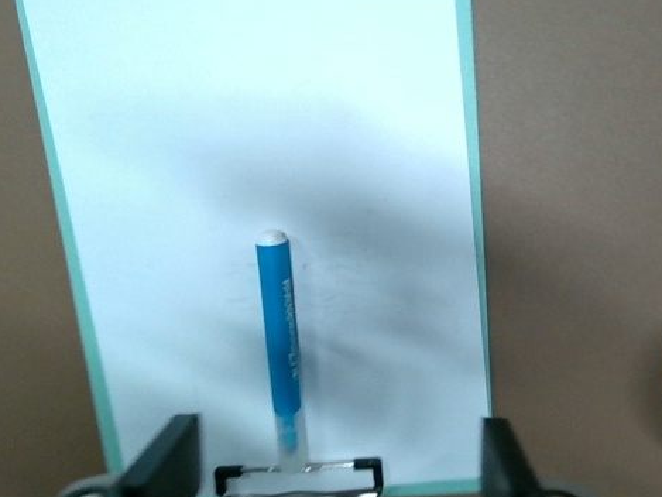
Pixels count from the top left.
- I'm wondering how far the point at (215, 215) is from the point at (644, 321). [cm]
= 23.3
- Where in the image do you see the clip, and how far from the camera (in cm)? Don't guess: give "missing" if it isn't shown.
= (301, 480), 31.3 centimeters
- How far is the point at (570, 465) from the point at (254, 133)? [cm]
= 25.1
